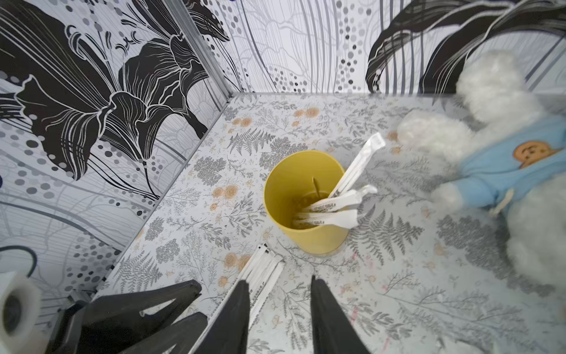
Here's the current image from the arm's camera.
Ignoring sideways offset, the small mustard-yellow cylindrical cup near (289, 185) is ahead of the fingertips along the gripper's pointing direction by 9.0 inches.
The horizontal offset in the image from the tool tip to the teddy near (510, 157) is 12.0 inches right.
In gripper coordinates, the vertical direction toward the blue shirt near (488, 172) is down.
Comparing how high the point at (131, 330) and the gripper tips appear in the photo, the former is lower.
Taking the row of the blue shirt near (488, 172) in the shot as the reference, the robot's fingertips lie below it.
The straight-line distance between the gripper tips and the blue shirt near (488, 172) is 14.0 inches.
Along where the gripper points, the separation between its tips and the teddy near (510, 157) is 7.4 inches.
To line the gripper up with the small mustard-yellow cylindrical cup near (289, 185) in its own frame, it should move 0.5 inches right and 2.8 inches down.
